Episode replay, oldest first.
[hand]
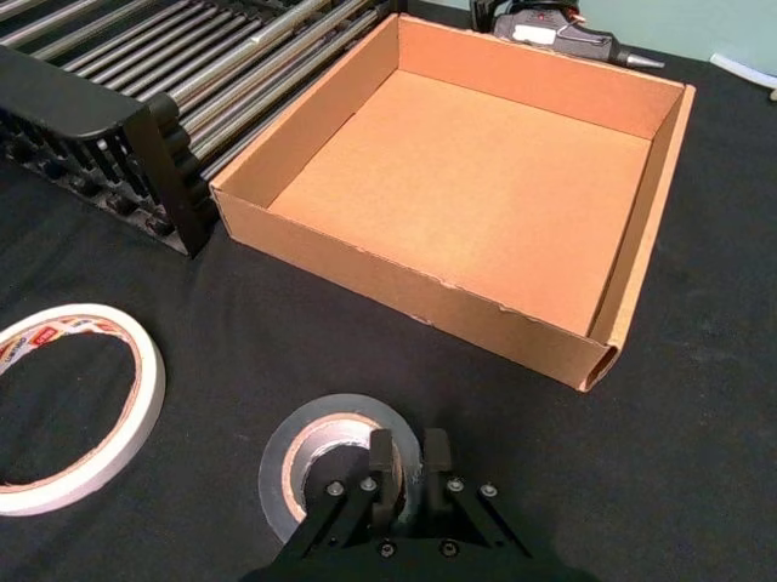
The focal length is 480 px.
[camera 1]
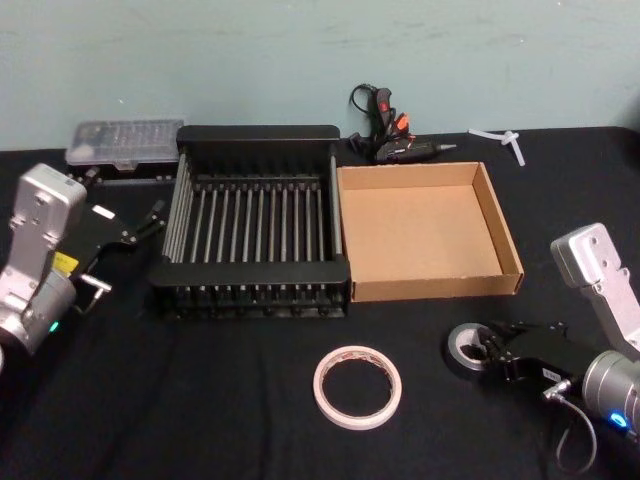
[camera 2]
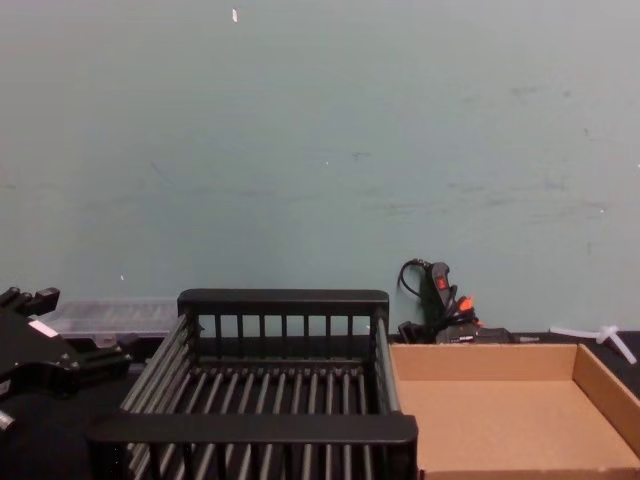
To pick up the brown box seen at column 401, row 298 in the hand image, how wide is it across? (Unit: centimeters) 20.2cm
